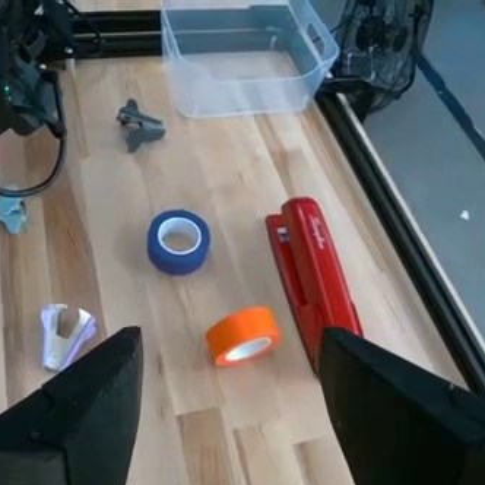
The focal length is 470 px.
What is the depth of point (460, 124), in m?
2.104
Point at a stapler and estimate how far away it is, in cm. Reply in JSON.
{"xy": [298, 234], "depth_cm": 44.9}
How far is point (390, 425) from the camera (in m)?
0.075
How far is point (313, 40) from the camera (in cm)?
61.0
